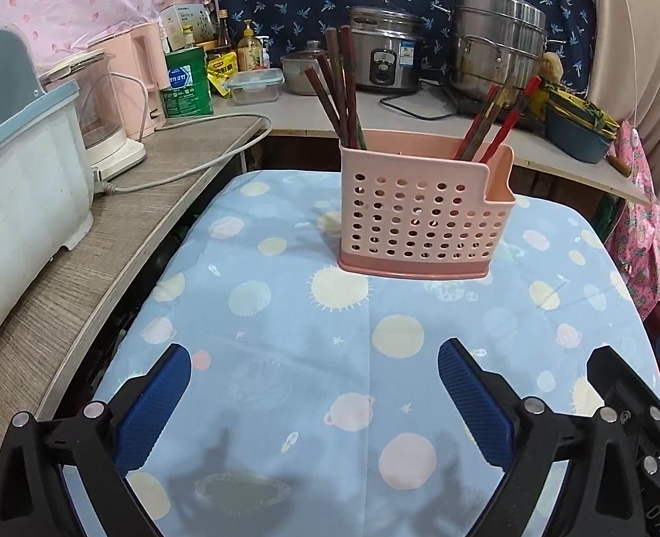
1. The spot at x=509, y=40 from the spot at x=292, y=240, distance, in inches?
Around 28.2 in
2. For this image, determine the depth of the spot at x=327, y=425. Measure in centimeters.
Around 22.7 cm
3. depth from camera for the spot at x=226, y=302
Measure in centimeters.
Around 31.1 cm
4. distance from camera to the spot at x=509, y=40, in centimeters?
Around 49.1 cm
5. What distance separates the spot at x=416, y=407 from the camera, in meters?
Around 0.235 m
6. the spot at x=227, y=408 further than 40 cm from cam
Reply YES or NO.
NO
